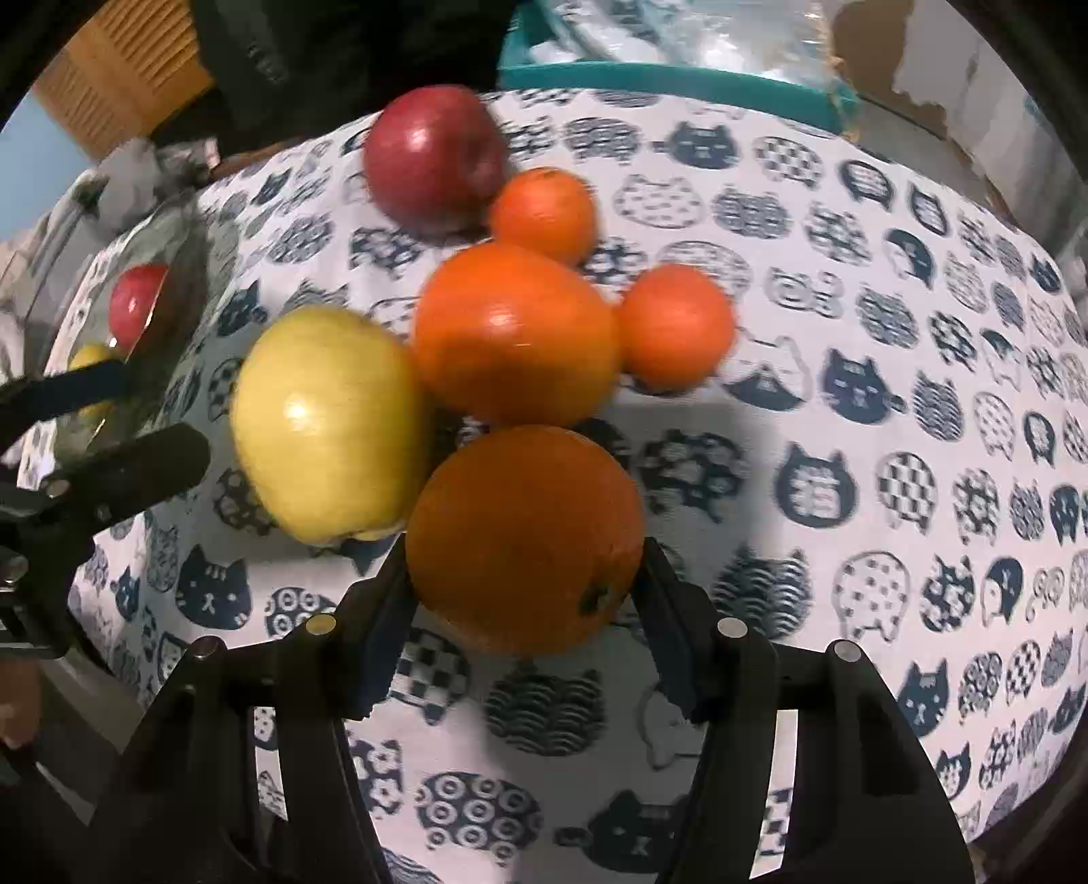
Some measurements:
In standard image coordinates, where y grows downward, which of the large orange near (515,338) or the red apple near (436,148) has the smaller y value? the red apple
If you pan a magnifier downward starting at the photo's top edge, which of the large orange near (515,338) or the red apple does it pass over first? the red apple
